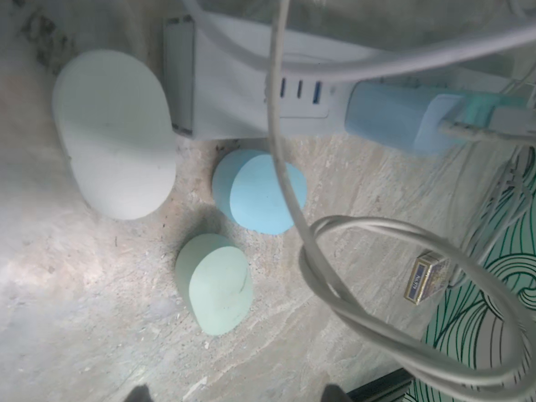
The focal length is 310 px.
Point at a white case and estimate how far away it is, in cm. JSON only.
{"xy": [116, 134], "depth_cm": 11.4}
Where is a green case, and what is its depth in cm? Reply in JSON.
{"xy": [216, 285], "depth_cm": 17.0}
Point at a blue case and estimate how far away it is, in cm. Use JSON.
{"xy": [262, 196], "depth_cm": 16.8}
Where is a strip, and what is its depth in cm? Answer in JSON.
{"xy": [230, 100], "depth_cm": 12.9}
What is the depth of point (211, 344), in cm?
22.6
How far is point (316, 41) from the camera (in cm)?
14.5
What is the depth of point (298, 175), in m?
0.178
